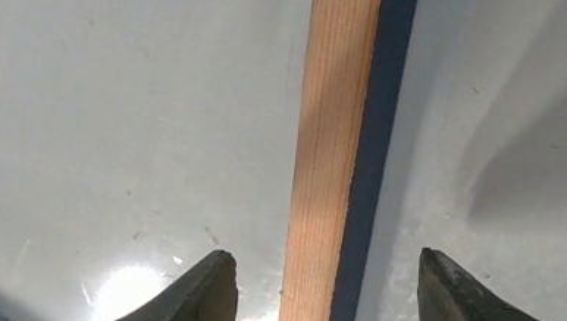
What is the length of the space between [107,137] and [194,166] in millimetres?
37

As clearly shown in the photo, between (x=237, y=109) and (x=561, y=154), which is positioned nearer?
(x=561, y=154)

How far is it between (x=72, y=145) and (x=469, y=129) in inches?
5.69

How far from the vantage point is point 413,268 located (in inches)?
6.43

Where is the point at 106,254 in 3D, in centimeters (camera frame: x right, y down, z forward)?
(-6.7, 3.6, 24.3)

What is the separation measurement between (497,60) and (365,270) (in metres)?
0.07

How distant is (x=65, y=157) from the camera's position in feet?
0.76

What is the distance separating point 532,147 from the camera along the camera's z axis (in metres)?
0.13

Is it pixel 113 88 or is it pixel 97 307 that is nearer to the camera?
pixel 113 88

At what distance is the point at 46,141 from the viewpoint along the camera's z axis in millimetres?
235

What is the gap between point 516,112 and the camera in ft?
0.43

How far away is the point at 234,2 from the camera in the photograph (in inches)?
6.36

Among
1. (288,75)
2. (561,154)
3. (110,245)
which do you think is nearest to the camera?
(561,154)

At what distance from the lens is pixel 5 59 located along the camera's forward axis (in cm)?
22.8

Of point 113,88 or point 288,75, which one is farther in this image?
point 113,88

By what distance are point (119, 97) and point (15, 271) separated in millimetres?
134

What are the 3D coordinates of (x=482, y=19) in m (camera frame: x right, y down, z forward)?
(0.041, -0.029, 0.128)

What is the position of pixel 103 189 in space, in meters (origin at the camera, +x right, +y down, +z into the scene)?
(-0.063, 0.011, 0.227)

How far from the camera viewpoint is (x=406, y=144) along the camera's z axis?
150 mm

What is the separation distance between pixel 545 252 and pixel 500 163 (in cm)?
2.4

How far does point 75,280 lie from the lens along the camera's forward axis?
26.5 cm

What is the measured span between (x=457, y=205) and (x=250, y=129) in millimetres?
61

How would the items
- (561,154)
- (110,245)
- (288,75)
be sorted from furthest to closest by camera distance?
(110,245)
(288,75)
(561,154)
